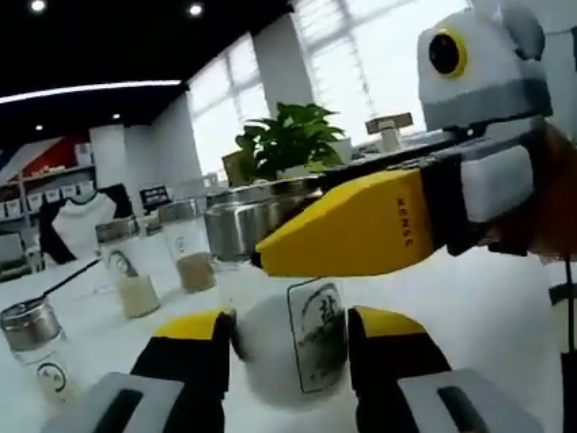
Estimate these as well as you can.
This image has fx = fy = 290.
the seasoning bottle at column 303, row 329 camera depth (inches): 3.6
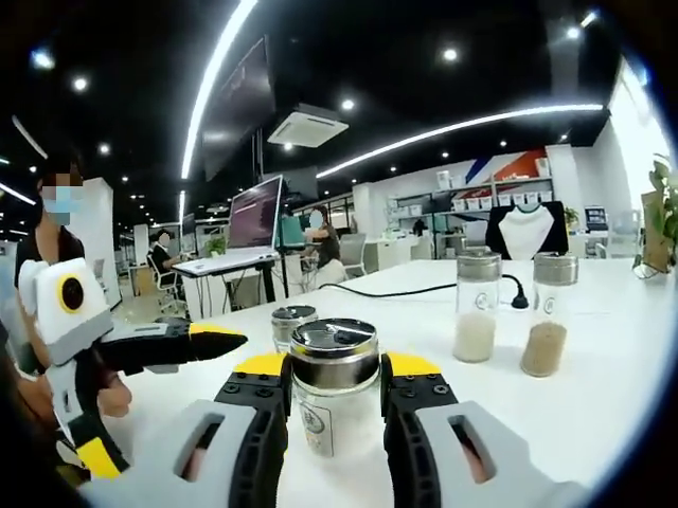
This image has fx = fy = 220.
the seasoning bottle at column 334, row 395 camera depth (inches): 3.5
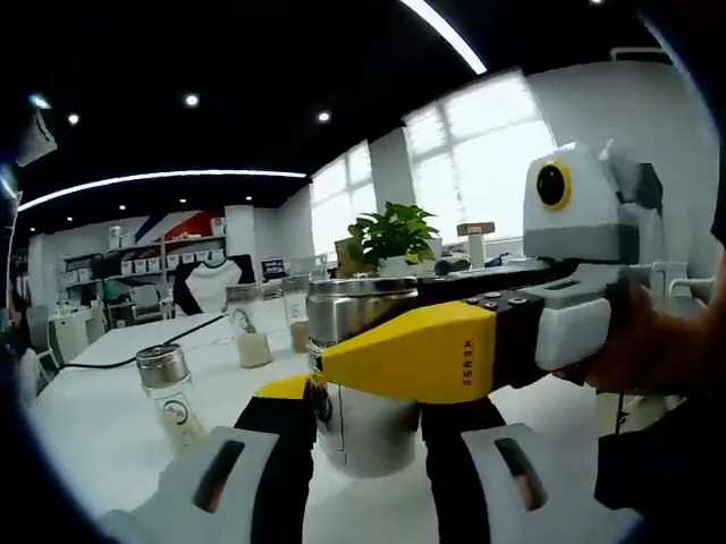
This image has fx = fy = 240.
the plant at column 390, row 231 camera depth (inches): 38.2
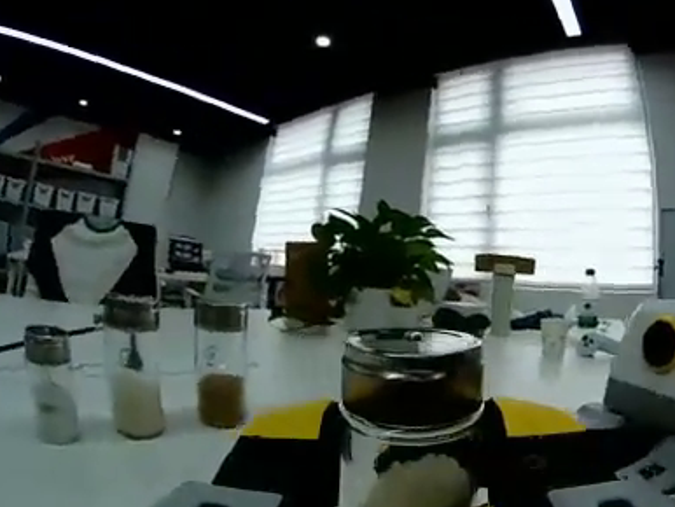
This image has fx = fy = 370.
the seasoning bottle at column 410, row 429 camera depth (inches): 3.4
